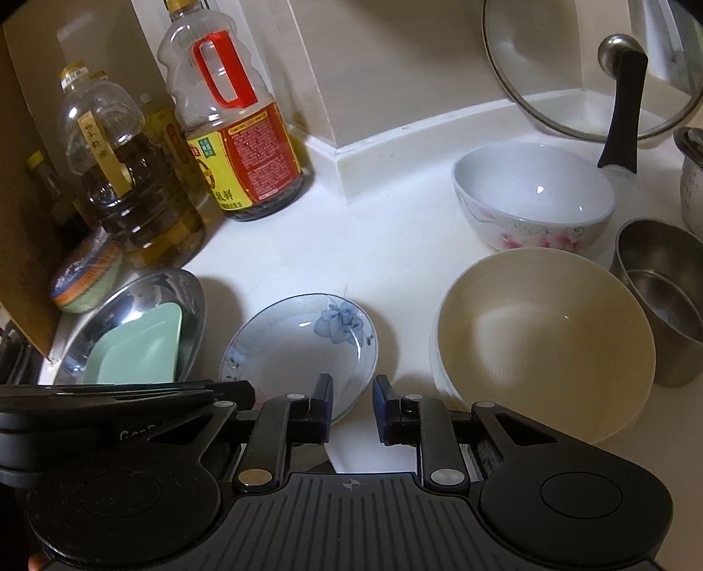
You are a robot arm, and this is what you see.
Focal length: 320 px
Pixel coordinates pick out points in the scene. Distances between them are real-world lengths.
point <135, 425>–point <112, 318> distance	28.7 centimeters
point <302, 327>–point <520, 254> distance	13.7 centimeters
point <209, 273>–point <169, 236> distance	7.3 centimeters
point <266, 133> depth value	30.7 centimeters
